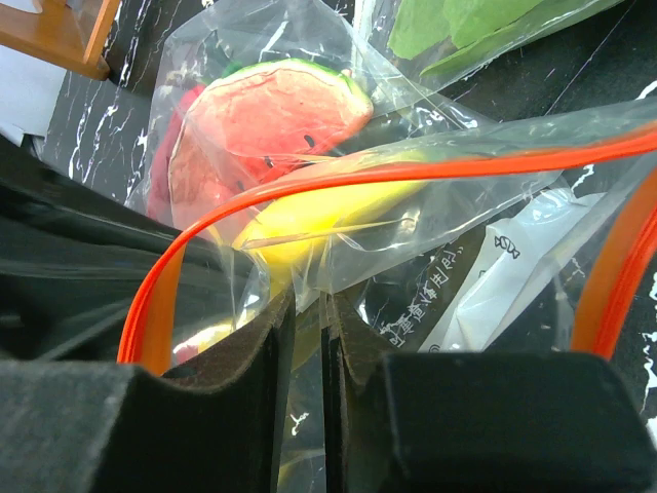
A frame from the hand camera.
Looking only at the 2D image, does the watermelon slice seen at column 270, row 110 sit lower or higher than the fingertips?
higher
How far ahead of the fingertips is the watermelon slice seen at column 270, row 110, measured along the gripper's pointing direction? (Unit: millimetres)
around 73 mm
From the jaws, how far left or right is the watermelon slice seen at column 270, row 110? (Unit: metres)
left by 0.016 m
